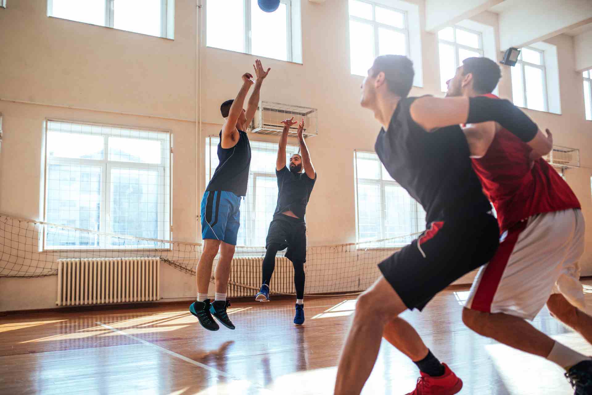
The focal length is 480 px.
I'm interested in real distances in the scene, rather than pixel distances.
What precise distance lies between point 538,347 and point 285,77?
6.38 meters

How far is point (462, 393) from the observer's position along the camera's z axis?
184cm

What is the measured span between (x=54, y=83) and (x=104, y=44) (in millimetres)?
819

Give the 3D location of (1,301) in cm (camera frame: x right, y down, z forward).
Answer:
(-328, 116, 536)

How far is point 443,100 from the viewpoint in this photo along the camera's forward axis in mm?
1353

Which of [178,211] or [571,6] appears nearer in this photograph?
[178,211]

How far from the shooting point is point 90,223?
6016 millimetres

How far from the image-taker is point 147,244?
6262 millimetres

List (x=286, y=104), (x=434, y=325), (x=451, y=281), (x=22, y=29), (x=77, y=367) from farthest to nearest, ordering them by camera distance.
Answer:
(x=286, y=104)
(x=22, y=29)
(x=434, y=325)
(x=77, y=367)
(x=451, y=281)

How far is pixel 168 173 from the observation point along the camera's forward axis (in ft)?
21.2

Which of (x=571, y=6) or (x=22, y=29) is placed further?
(x=571, y=6)

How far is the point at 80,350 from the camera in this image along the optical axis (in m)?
2.95

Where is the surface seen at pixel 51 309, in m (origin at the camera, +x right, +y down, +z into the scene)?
(-2.84, 1.30, 5.57)

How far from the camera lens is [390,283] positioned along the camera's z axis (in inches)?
52.2

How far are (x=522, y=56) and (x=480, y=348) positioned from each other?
377 inches

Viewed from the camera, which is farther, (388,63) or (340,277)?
(340,277)

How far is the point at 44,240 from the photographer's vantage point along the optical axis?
5684 mm

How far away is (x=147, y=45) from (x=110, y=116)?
111 centimetres

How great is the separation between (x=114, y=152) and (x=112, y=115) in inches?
18.9

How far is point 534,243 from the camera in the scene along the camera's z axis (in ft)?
5.02

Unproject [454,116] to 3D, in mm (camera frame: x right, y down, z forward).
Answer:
(445, -226, 1346)

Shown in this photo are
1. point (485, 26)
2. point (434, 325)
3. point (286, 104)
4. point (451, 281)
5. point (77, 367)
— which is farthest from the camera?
point (485, 26)

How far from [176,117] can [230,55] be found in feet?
4.20
